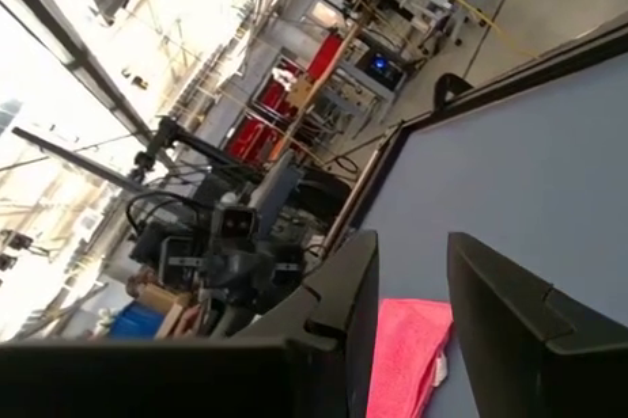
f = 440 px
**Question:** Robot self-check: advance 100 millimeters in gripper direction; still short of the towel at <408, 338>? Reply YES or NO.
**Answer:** YES

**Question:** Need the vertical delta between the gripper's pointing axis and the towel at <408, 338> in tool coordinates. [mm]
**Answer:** down by 224

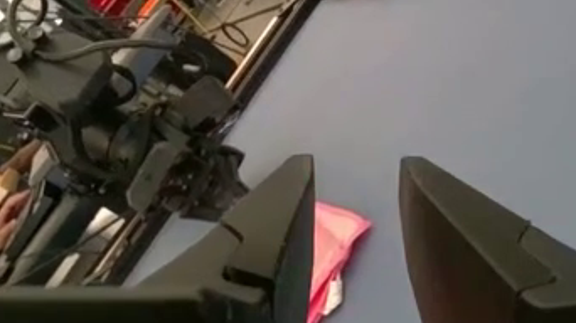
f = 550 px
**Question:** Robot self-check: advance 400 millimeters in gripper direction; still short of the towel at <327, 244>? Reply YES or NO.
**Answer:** NO

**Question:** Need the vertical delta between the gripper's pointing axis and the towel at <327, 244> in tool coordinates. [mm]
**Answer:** down by 169

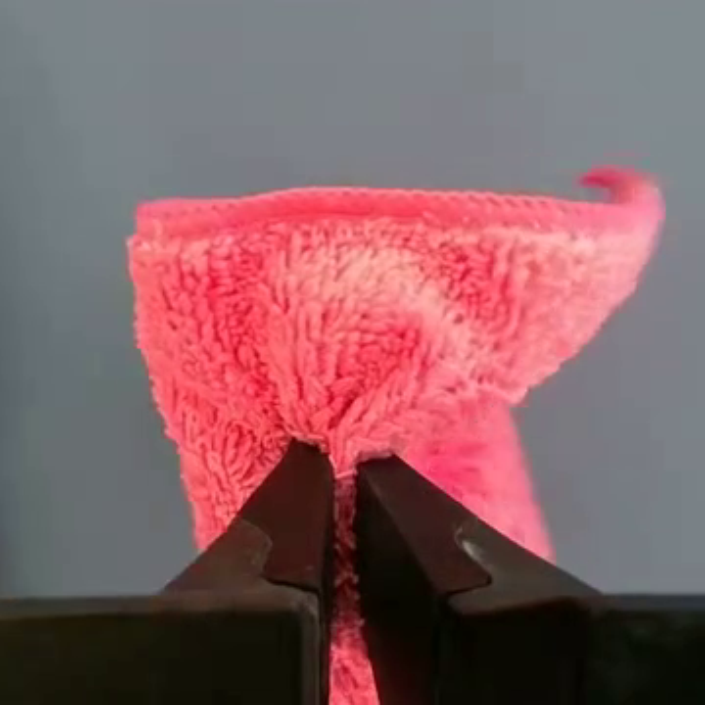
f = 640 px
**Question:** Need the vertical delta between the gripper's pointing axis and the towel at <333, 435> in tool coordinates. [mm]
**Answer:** up by 10

